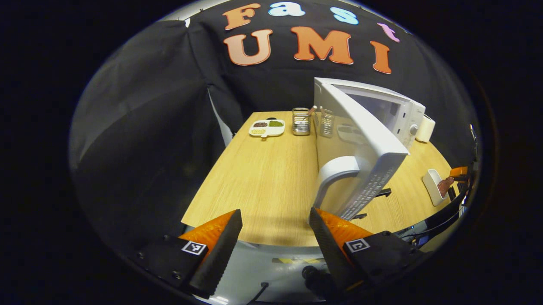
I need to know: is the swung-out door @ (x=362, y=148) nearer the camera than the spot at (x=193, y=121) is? yes
